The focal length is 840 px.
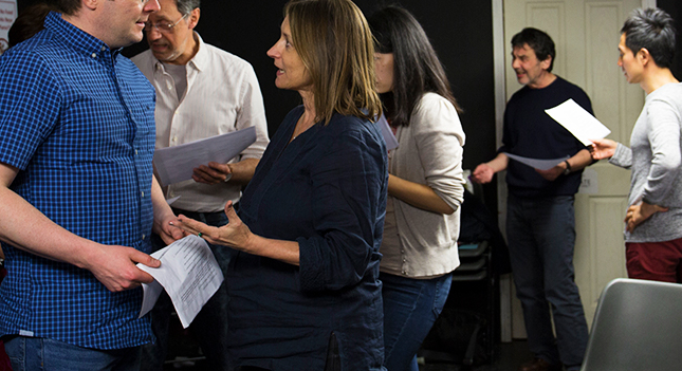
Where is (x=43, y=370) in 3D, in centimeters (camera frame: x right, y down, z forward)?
(-61, 38, 175)

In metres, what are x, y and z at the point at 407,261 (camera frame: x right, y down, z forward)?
(0.19, 0.22, 2.41)

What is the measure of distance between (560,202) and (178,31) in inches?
100

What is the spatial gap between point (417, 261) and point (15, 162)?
1172mm

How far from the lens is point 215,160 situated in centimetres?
260

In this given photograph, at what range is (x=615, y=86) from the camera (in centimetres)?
530

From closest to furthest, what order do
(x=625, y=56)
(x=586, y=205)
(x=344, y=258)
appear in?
1. (x=344, y=258)
2. (x=625, y=56)
3. (x=586, y=205)

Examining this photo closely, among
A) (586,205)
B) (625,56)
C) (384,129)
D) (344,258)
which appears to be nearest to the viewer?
(344,258)

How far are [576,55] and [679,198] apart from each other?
2051 mm

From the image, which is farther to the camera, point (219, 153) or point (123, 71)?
point (219, 153)

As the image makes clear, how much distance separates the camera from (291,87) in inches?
74.8

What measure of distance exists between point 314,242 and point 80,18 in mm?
726

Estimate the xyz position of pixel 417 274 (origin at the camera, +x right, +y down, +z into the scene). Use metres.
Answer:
(0.22, 0.25, 2.40)

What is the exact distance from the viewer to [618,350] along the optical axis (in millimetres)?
2920

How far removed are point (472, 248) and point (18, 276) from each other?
349 cm

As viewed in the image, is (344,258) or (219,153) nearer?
(344,258)

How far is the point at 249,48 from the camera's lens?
5720 millimetres

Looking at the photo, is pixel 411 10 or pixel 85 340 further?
pixel 411 10

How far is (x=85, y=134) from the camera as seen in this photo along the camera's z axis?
1.76m

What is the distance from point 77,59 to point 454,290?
382 centimetres

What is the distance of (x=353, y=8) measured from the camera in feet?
6.28

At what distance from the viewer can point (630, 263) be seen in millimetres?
3622

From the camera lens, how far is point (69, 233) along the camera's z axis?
1.67 meters
